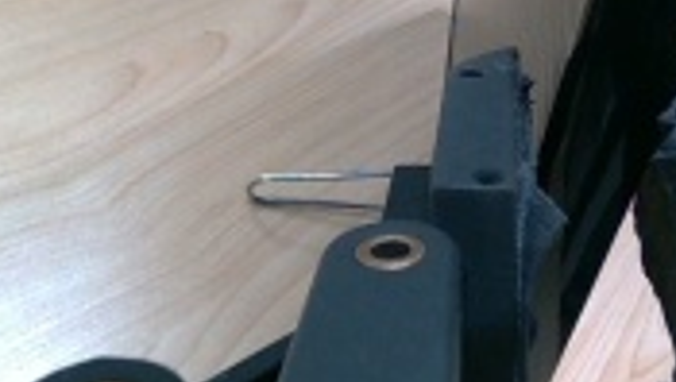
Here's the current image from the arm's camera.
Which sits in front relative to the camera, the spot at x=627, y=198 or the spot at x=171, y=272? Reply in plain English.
The nearer to the camera, of the spot at x=627, y=198 and the spot at x=171, y=272, is the spot at x=627, y=198.
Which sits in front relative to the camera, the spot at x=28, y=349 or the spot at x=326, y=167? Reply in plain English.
The nearer to the camera, of the spot at x=28, y=349 and the spot at x=326, y=167, is the spot at x=28, y=349.
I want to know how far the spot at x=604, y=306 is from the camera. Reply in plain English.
The camera sees the spot at x=604, y=306 at a depth of 13.9 inches.
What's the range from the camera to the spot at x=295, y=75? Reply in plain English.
The range from the camera to the spot at x=295, y=75 is 14.5 inches.
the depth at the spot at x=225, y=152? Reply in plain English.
Relative to the camera, the spot at x=225, y=152 sits at a depth of 13.1 inches.
